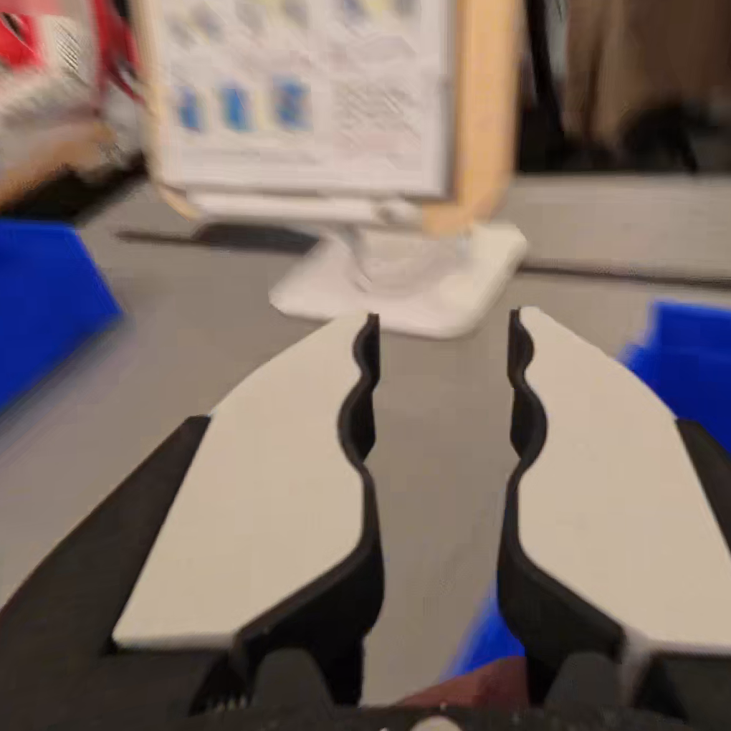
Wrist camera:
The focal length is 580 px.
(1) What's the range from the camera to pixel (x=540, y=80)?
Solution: 2.457 meters
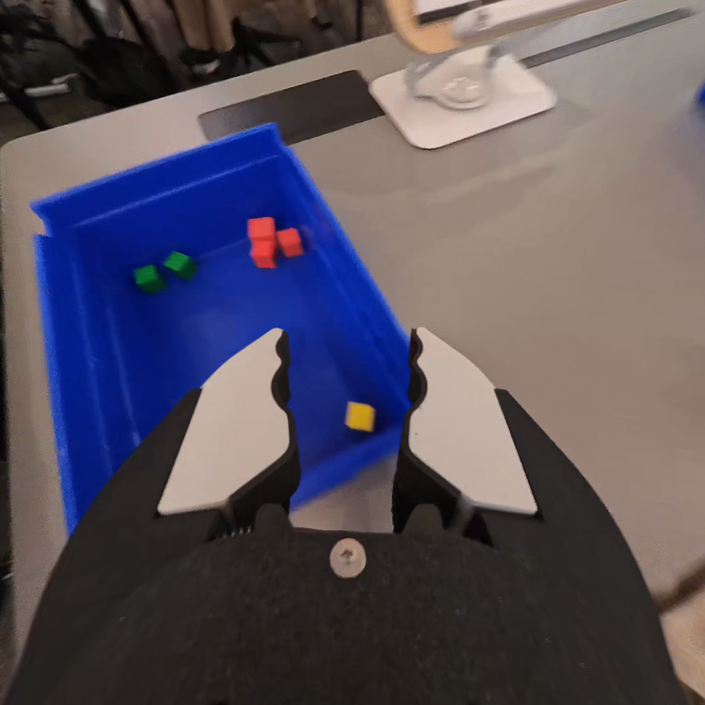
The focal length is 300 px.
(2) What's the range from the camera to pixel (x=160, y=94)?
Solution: 1.444 meters
